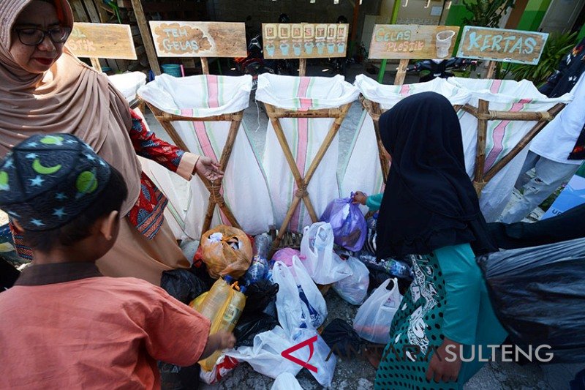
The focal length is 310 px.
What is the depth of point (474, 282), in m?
0.780
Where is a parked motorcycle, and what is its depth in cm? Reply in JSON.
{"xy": [440, 67], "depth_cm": 380.9}
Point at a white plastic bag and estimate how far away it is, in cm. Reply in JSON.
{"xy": [270, 353], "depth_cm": 115.9}
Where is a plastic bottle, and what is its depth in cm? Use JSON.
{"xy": [226, 321], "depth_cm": 116.8}
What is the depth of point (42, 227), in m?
0.562
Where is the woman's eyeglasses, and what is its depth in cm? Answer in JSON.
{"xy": [40, 35], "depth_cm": 81.8}
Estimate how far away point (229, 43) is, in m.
1.332
